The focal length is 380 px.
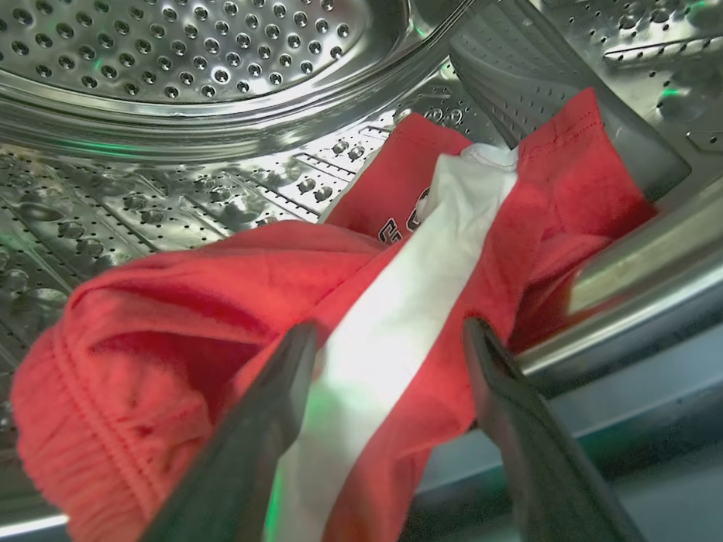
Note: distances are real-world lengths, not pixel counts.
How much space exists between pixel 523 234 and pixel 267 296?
7.9 cm

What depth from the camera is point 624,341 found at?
0.284ft

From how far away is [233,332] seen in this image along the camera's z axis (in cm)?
10.7

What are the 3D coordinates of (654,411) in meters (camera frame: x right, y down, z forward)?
(0.070, 0.034, 0.084)

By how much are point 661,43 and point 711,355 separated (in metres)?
0.174

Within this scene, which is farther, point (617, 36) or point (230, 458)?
point (617, 36)

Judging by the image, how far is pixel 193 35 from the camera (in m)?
0.290

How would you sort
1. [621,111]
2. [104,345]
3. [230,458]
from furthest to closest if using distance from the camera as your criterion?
[621,111]
[104,345]
[230,458]

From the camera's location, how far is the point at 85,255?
0.253 meters

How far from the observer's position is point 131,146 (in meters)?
0.317

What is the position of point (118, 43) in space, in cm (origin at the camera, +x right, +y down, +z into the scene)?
(-18.0, -16.8, 28.6)

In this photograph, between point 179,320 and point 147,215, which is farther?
point 147,215

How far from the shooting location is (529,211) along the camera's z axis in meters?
0.118

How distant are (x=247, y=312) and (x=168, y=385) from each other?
0.086 feet

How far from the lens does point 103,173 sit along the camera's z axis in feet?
0.989

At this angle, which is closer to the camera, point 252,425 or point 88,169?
point 252,425

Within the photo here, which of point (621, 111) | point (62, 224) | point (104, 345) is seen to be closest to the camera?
point (104, 345)

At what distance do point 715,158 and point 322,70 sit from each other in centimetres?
27.5

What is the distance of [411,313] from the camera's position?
0.345ft

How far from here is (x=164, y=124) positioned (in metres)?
0.323

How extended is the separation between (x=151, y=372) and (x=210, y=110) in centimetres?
28.8

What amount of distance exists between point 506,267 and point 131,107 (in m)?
0.331

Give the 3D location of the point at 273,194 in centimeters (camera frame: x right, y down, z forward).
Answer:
(-6.8, -5.8, 29.9)
